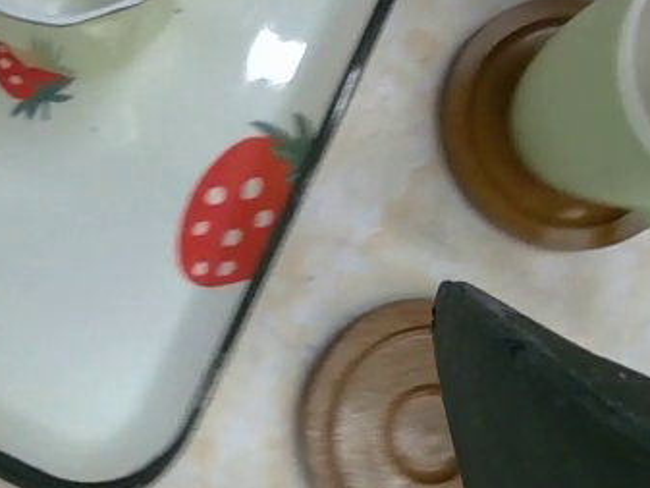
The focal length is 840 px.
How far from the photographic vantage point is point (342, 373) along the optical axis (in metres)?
0.35

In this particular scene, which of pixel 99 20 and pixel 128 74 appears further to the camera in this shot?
pixel 128 74

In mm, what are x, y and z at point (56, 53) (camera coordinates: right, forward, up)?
(-96, 286, 68)

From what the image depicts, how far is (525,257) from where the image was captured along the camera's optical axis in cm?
37.7

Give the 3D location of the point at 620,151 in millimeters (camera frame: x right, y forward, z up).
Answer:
(92, 280, 30)

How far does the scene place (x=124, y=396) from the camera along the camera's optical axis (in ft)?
1.09

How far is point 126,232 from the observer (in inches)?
13.20

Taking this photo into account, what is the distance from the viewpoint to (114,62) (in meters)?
0.32

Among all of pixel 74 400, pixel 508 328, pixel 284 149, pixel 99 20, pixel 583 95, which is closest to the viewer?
pixel 508 328

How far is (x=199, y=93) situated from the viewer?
0.34 meters

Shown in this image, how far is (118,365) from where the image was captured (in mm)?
332

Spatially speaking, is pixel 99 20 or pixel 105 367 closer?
pixel 99 20

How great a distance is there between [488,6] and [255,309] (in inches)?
6.62

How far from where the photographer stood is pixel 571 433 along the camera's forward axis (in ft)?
0.34

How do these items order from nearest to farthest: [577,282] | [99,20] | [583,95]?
[99,20]
[583,95]
[577,282]

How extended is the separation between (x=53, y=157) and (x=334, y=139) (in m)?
0.12

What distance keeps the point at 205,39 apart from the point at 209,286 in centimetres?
10.4

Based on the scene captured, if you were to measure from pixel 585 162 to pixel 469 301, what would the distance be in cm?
18.6

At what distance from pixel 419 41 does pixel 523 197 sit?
0.08 m

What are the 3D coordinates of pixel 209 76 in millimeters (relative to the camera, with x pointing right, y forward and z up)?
(-49, 345, 71)

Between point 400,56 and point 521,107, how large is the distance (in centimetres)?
5.6

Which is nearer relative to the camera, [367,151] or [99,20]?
[99,20]

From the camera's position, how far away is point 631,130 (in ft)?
0.88
